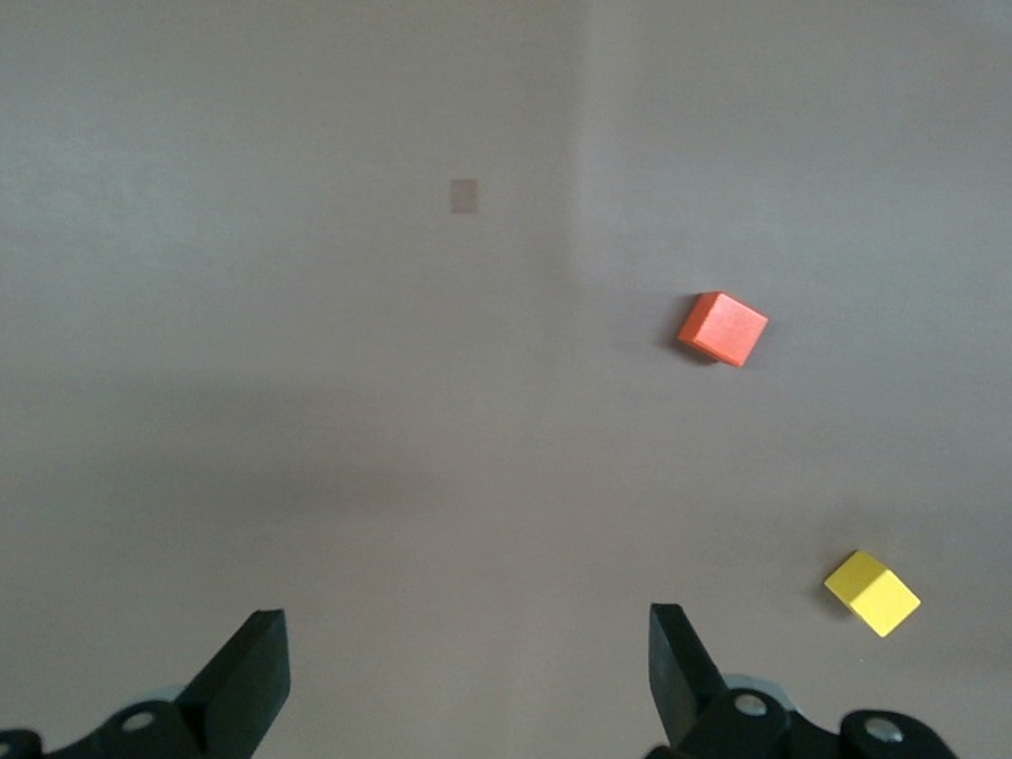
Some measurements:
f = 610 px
Would you mind estimating how wide the orange cube is?
A) 0.200 metres B) 0.061 metres C) 0.091 metres D) 0.135 metres
B
